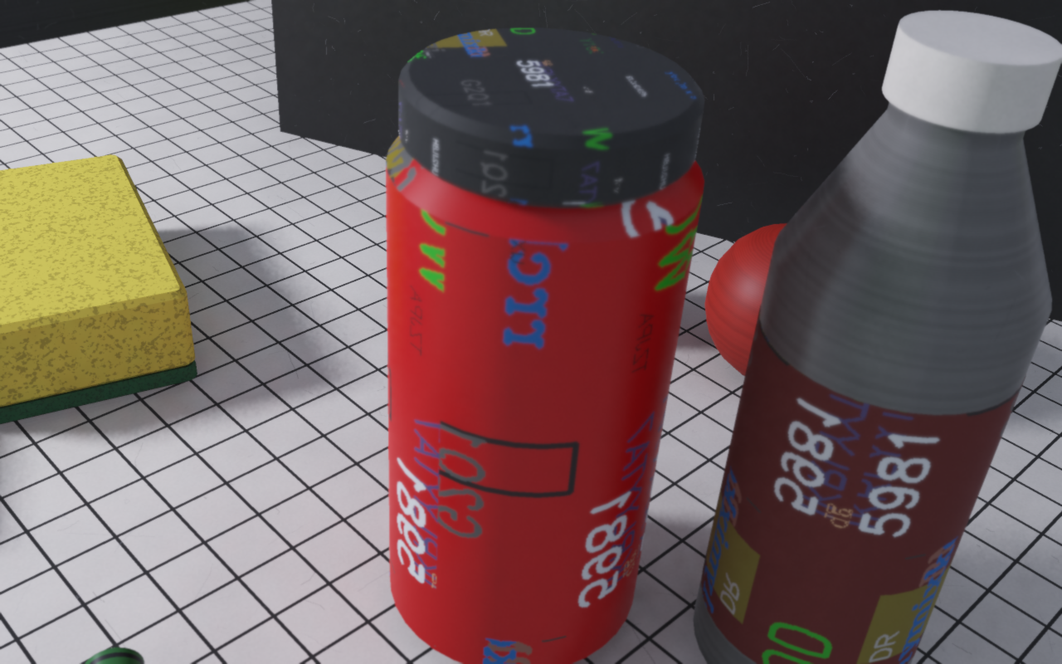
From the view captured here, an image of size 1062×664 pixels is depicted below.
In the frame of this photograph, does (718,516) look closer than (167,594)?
Yes

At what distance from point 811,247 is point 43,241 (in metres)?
0.27

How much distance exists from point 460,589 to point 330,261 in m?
0.22

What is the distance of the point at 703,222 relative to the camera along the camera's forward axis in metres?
0.48

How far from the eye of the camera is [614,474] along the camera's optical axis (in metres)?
0.25

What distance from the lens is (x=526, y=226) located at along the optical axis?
0.678 feet

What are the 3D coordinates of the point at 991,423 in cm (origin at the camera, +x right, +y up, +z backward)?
(9.6, -1.9, -22.7)

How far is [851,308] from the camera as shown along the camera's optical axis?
21.5 centimetres

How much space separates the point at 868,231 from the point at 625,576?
0.365ft

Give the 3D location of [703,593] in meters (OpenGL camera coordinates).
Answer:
(0.046, -0.069, -0.288)

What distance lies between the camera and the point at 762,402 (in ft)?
0.80

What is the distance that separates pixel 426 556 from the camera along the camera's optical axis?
0.27m

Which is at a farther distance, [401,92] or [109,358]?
[109,358]

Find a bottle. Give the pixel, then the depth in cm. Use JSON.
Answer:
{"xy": [885, 360], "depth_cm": 21.5}

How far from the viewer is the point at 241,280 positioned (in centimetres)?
43.1

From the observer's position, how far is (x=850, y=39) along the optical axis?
16.60 inches

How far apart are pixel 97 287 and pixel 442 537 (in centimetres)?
16.7

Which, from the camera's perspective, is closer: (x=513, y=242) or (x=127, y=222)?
(x=513, y=242)
